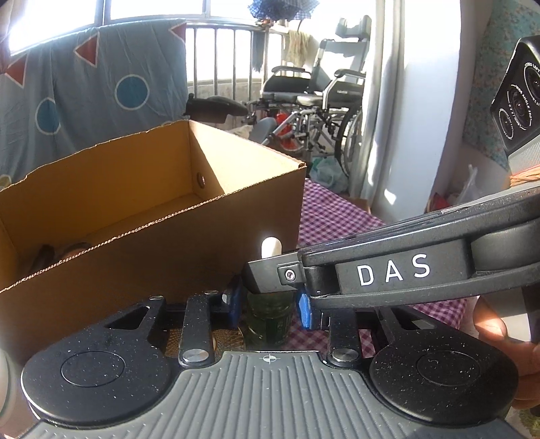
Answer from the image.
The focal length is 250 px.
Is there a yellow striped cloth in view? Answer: no
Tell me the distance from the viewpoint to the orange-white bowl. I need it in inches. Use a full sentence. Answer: I don't see an orange-white bowl.
